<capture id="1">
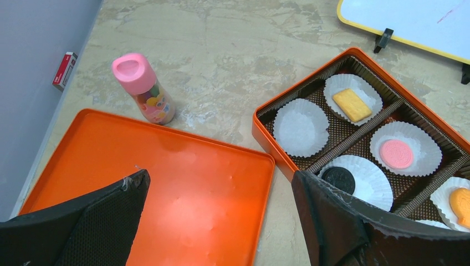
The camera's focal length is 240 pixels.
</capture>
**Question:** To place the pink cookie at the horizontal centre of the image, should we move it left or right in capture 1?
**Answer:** Left.

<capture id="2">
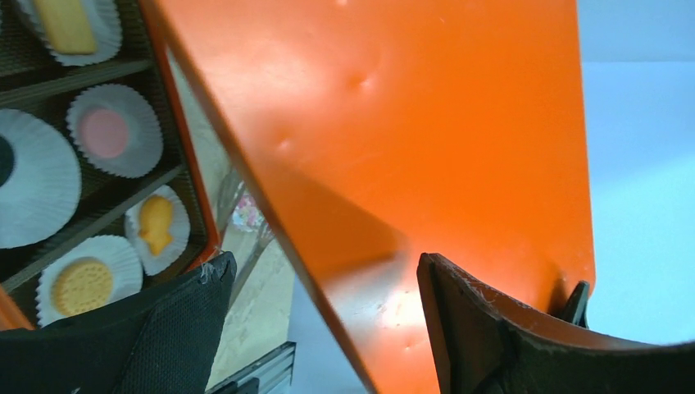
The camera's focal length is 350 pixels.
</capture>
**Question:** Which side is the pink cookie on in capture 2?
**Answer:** Left.

